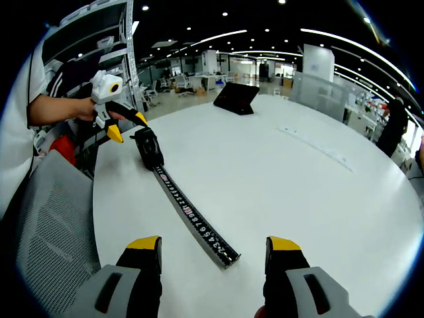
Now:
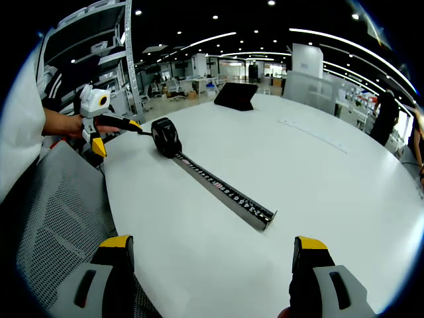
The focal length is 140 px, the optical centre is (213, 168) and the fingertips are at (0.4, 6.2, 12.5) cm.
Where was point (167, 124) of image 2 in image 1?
[146, 137]
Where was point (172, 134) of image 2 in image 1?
[151, 147]
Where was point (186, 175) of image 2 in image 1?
[162, 192]
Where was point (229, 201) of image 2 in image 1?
[195, 231]
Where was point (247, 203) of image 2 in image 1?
[213, 236]
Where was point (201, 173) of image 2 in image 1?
[175, 193]
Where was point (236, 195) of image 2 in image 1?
[204, 225]
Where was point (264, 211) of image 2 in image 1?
[228, 249]
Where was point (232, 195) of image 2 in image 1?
[200, 225]
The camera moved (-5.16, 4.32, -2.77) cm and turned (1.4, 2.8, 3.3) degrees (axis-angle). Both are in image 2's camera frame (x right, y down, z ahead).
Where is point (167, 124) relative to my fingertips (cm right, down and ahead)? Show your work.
Match in image 1: (146, 137)
Lens distortion: too large to triangulate
Depth: about 28.6 cm
Right of the camera: about -10.2 cm
Down from the camera: about -9.5 cm
Offset = (right, down, depth) - fingertips = (-10.2, -9.5, 28.6) - (0.4, 6.2, 12.5) = (-10.6, -15.7, 16.1) cm
Between the fingers? no
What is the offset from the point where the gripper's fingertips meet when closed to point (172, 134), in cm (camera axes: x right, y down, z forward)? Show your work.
Match in image 1: (151, 147)
Lens distortion: too large to triangulate
Depth: about 29.1 cm
Right of the camera: about -9.0 cm
Down from the camera: about -7.3 cm
Offset = (right, down, depth) - fingertips = (-9.0, -7.3, 29.1) - (0.4, 6.2, 12.5) = (-9.4, -13.5, 16.6) cm
Between the fingers? no
